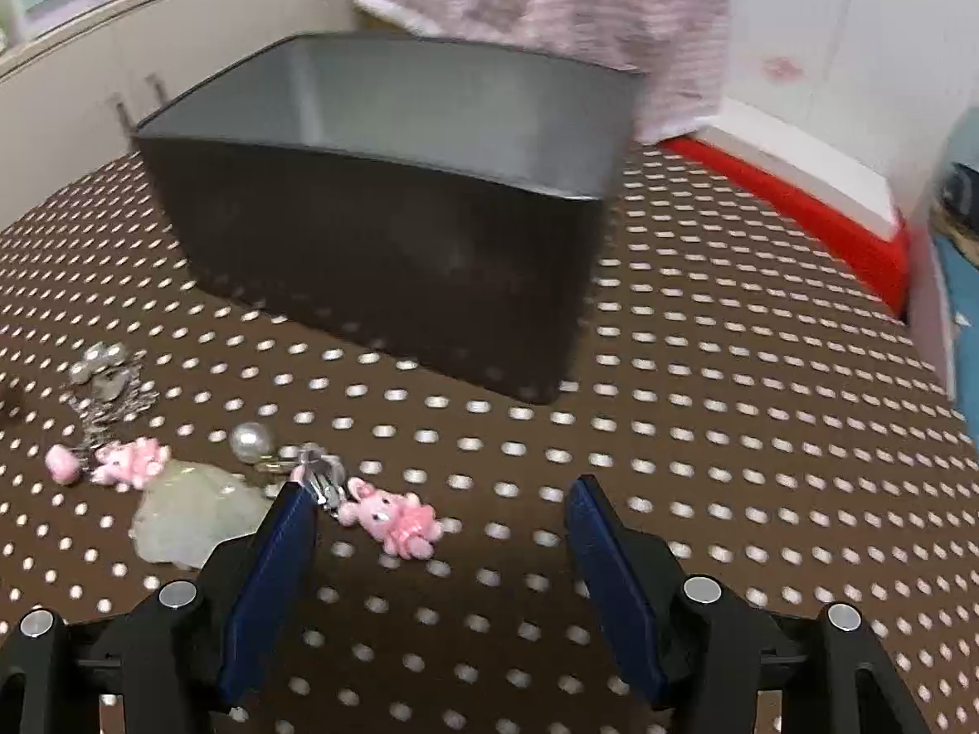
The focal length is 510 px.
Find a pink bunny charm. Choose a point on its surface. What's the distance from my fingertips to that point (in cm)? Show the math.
Where the fingertips would meet: at (438, 510), depth ≈ 12.9 cm
Pink bunny charm: at (392, 518), depth ≈ 12.0 cm
Forward = object depth − fingertip depth = 12.0 − 12.9 = -0.9 cm
Right of the fingertips ≈ -1.1 cm
Down from the fingertips ≈ -0.1 cm
Total distance = √(forward² + right² + down²) = √((-0.9)² + (-1.1)² + (-0.1)²) = 1.4 cm
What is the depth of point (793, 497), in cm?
12.0
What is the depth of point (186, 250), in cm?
16.5
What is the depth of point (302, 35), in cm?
17.4
